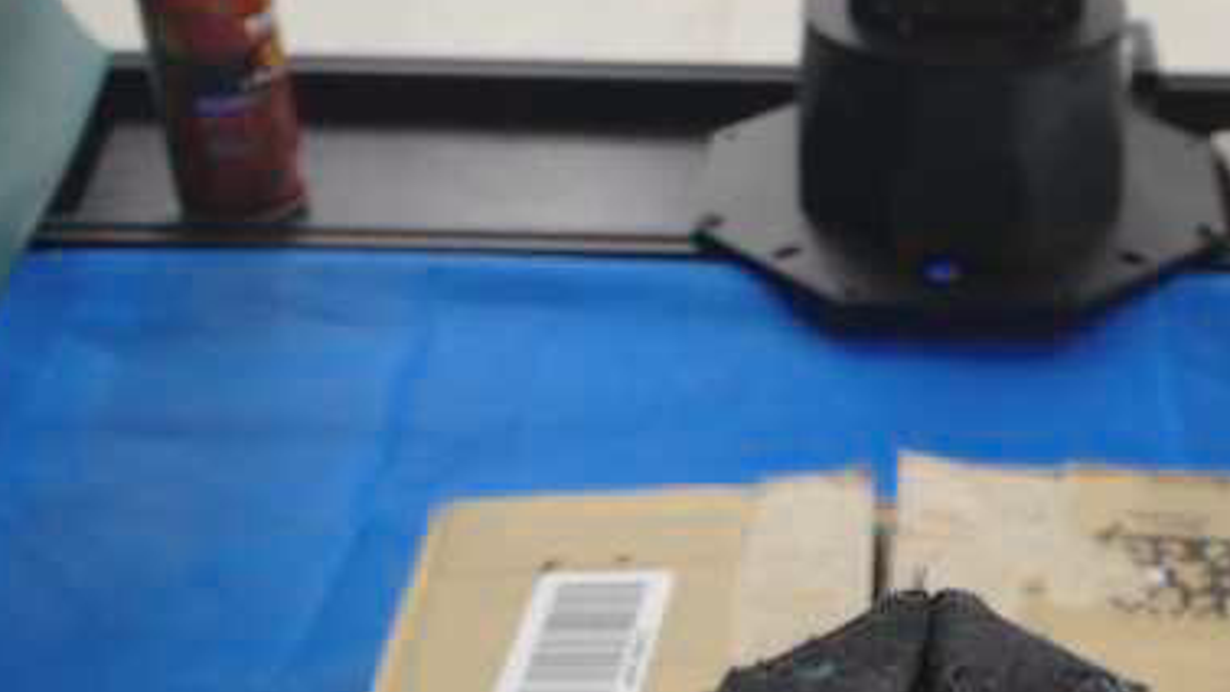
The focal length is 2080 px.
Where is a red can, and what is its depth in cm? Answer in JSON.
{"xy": [216, 27], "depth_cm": 74.6}
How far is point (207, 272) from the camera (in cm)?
75.1
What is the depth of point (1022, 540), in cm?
44.0
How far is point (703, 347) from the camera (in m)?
0.71
